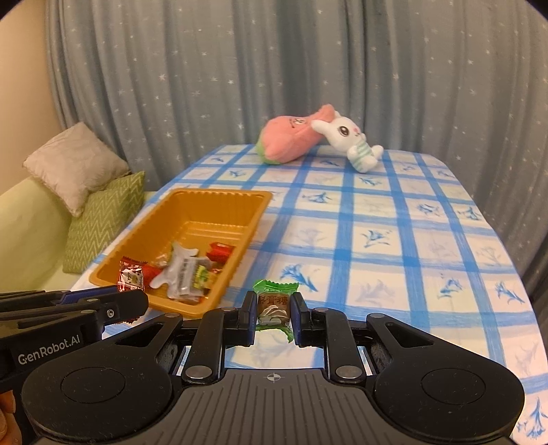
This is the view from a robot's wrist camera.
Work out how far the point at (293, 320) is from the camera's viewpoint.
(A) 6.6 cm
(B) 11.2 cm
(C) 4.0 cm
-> (B)
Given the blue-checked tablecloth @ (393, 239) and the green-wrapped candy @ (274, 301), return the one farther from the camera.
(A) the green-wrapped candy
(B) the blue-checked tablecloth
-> (B)
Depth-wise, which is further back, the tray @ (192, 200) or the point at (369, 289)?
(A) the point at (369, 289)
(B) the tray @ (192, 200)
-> (B)
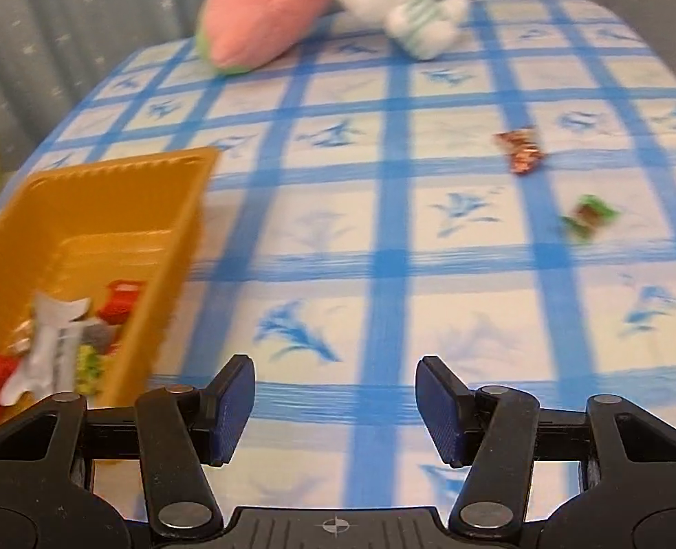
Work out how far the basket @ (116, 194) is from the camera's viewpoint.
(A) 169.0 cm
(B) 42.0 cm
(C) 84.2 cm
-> (B)
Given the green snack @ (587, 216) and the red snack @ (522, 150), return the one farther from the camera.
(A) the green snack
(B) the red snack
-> (B)
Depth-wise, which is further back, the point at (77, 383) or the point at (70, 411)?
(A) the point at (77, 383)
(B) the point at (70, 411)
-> (A)
